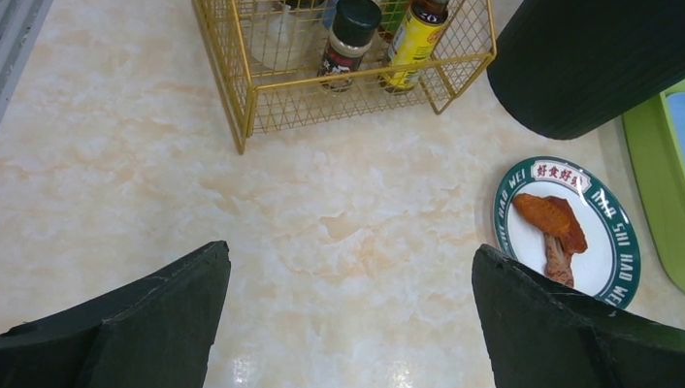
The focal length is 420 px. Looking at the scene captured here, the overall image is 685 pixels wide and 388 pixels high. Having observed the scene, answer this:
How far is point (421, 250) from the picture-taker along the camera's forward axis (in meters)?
0.447

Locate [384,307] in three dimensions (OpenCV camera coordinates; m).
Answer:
(0.042, 0.112, 0.412)

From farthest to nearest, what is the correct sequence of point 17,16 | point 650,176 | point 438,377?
1. point 650,176
2. point 17,16
3. point 438,377

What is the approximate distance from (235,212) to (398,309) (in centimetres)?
18.7

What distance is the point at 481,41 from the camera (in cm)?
60.1

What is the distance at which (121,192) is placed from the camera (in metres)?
0.389

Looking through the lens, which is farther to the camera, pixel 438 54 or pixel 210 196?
pixel 438 54

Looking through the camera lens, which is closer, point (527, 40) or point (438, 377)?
point (438, 377)

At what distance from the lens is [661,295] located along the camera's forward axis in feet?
1.673

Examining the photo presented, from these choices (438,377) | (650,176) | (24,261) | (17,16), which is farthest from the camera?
(650,176)

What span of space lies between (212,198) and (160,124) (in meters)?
0.095

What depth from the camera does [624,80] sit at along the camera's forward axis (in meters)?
0.440

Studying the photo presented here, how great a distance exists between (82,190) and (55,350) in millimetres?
372

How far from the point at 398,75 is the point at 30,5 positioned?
41.4 cm

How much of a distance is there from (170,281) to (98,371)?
0.033m

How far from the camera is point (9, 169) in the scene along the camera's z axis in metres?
0.371

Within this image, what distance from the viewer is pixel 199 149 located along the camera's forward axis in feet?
1.395

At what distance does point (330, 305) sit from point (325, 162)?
0.153 meters

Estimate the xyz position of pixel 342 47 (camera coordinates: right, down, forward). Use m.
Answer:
(0.000, -0.133, 0.383)

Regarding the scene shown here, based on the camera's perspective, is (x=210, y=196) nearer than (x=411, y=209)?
Yes

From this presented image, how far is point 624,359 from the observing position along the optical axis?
65mm

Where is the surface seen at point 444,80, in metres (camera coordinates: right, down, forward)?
(0.123, -0.136, 0.505)

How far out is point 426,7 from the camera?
0.378 metres
